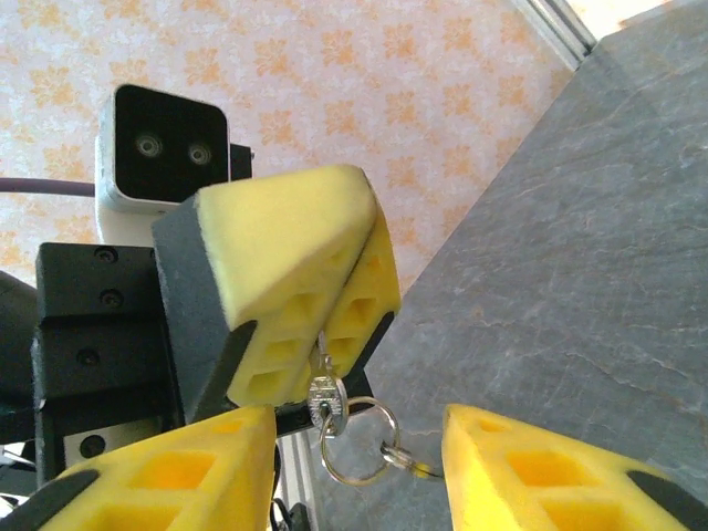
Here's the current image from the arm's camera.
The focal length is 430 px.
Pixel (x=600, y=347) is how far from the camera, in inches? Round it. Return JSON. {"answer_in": 12}
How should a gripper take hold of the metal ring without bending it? Pinch it gently
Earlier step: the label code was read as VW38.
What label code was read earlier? VW38
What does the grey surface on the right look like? Grey stone-like surface with pale veins
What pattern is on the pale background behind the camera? It has a repeating orange floral pattern on a pale background.
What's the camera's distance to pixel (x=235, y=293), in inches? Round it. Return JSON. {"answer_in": 4}
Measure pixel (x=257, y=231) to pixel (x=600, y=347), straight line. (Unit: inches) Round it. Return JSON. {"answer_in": 12}
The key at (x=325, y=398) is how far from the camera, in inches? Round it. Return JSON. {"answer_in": 5}
